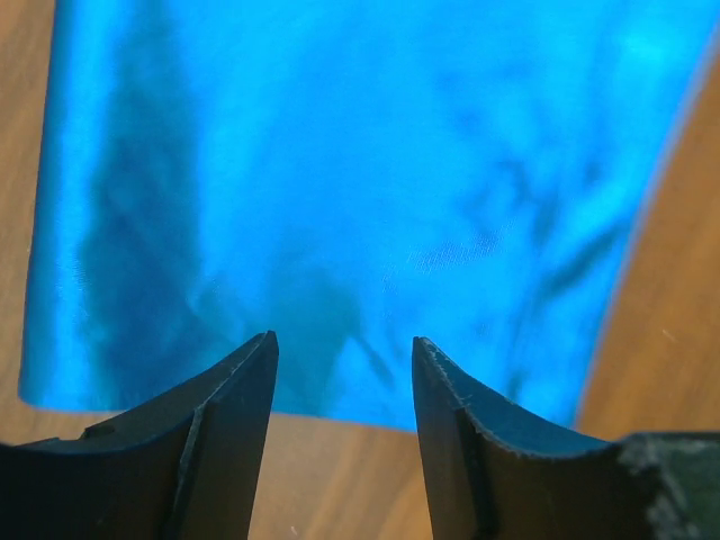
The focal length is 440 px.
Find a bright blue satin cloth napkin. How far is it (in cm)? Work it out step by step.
Position in the image: (353, 177)
Opposite edges: (36, 214), (639, 214)
Size in pixels = 639 - 36 = 603 px
Actual size ≈ 26.6 cm
Depth = focal length × actual size / size in pixels = 440 × 26.6 / 603 = 19.4 cm
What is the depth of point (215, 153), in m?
0.177
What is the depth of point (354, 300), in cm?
19.9
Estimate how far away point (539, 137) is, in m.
0.200
